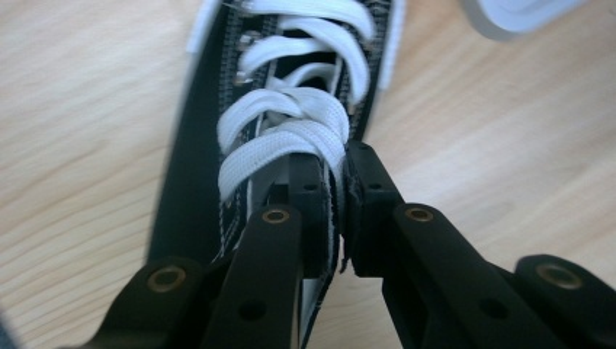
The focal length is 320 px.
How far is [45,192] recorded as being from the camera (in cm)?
16.7

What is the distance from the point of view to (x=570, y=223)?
0.187m

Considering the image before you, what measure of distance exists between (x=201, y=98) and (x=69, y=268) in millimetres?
117

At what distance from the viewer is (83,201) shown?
0.168 metres

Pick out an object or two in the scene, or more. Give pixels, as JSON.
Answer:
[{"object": "white laces", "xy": [291, 131]}]

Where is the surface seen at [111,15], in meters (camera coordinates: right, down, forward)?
(-0.105, -0.085, 0.166)

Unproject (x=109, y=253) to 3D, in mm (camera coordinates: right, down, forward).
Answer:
(-108, 43, 170)

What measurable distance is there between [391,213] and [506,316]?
3.5 centimetres

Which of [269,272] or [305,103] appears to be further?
[305,103]

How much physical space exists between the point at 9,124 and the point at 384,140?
200 millimetres

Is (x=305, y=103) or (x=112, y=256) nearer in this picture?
(x=305, y=103)

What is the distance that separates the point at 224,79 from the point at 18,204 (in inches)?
5.08

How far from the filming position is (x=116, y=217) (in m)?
0.170

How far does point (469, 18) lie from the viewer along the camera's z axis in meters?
0.179

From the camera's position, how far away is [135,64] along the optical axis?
168mm

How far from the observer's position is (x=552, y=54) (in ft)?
0.601

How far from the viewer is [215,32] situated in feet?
0.497
